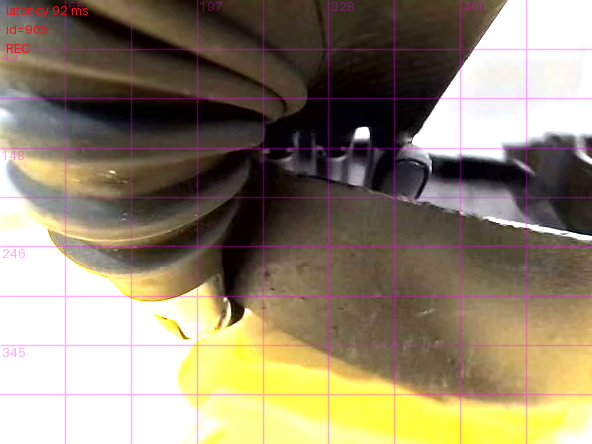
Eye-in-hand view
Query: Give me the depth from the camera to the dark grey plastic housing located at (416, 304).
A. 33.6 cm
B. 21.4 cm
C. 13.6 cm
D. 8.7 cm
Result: D. 8.7 cm
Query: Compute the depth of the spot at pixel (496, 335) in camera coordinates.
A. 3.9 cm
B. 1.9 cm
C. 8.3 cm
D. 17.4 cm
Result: C. 8.3 cm
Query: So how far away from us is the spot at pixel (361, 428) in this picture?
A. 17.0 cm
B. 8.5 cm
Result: B. 8.5 cm
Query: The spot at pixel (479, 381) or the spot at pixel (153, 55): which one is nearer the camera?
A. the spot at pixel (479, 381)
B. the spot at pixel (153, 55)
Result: B. the spot at pixel (153, 55)
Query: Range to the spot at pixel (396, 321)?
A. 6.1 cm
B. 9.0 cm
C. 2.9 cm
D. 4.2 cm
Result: B. 9.0 cm
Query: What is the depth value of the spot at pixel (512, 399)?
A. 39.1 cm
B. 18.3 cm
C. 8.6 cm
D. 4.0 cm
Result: C. 8.6 cm
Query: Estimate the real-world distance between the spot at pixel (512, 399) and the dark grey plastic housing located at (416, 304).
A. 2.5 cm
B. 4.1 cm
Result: B. 4.1 cm
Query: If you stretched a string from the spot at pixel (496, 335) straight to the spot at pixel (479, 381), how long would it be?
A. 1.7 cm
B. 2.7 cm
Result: A. 1.7 cm
